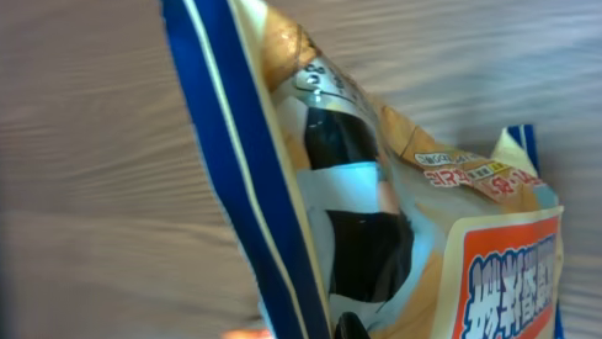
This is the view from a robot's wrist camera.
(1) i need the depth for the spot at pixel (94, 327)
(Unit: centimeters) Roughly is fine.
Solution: Looks like 42 centimetres.
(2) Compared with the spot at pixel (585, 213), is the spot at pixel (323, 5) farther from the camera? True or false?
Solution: True.
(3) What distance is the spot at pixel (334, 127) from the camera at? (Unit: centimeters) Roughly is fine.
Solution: Estimated at 9 centimetres.
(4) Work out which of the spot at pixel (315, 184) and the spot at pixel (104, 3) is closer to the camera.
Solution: The closer one is the spot at pixel (315, 184).
